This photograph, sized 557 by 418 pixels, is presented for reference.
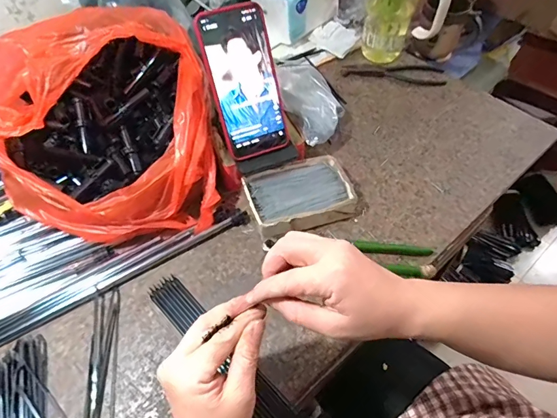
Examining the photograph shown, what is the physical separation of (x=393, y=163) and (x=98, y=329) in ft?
1.447

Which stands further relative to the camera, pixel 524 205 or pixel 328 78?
pixel 524 205

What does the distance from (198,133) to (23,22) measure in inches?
15.58

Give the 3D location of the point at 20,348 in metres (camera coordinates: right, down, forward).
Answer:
(-0.267, 0.146, 0.400)

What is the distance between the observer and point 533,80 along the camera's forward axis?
1.411 m

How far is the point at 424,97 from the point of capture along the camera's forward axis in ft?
2.155

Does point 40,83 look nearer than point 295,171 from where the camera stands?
Yes

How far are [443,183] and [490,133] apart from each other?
0.143m

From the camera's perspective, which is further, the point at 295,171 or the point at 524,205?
the point at 524,205

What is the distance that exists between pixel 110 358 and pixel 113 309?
0.055m

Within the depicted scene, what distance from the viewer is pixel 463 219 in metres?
0.505

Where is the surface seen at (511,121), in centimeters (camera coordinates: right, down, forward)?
(37.7, -14.0, 62.9)

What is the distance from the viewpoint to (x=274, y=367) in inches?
15.52

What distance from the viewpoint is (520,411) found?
1.491 ft

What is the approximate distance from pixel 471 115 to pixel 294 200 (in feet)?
1.151

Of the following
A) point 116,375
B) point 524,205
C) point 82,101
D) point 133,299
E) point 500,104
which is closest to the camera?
point 116,375

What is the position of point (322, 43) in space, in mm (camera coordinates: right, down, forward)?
(82, -303, 728)

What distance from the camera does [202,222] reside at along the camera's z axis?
1.584ft

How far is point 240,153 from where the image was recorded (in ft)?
1.603

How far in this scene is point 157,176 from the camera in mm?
444

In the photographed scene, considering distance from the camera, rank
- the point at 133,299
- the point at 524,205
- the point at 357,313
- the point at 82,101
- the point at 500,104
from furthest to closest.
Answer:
the point at 524,205, the point at 500,104, the point at 82,101, the point at 133,299, the point at 357,313

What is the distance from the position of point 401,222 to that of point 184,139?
0.288 meters

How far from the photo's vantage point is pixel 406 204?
0.518 m
